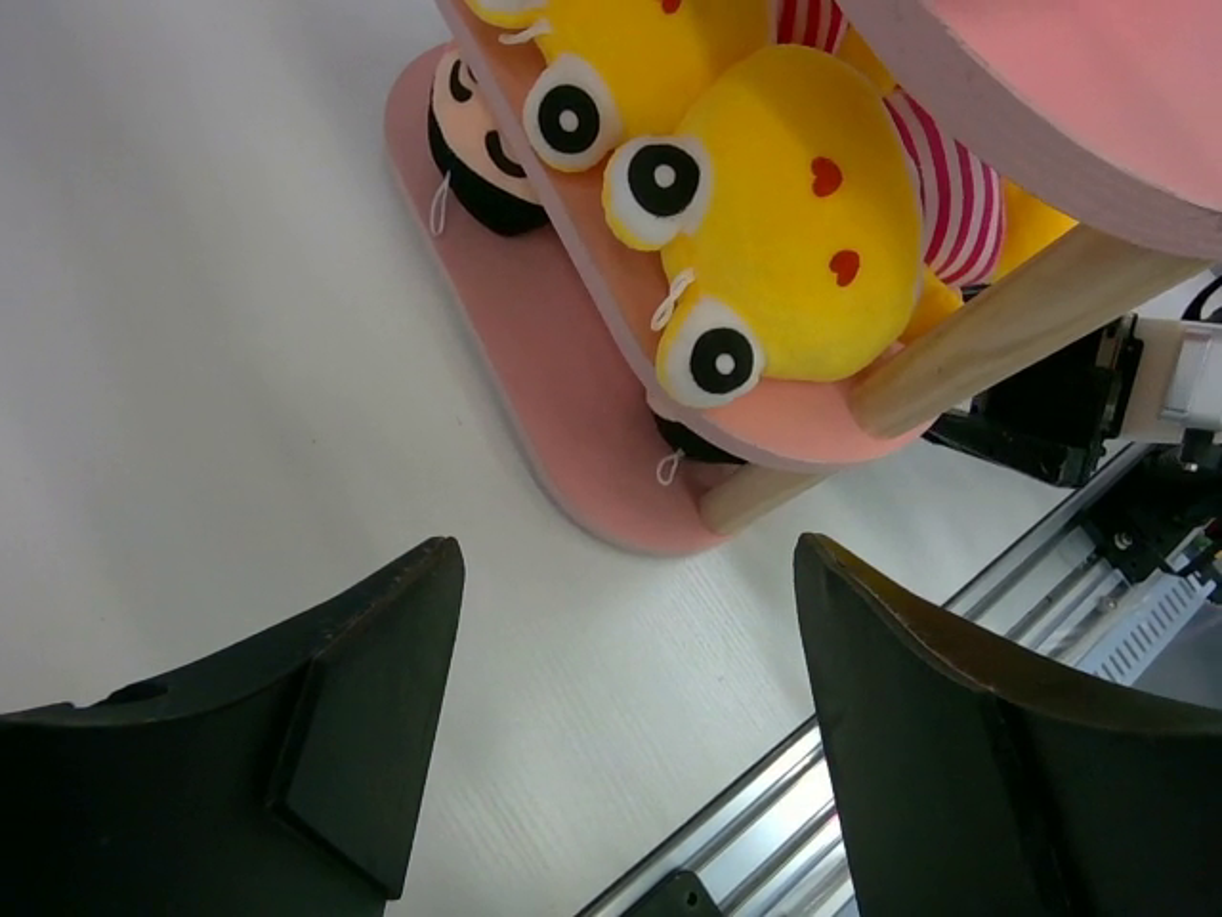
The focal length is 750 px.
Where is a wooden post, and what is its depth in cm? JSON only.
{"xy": [1089, 277], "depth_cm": 21.2}
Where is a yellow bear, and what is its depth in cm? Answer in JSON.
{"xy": [631, 62], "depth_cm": 26.7}
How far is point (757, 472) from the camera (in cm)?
39.3
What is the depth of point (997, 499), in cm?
57.5
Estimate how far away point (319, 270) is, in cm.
46.9
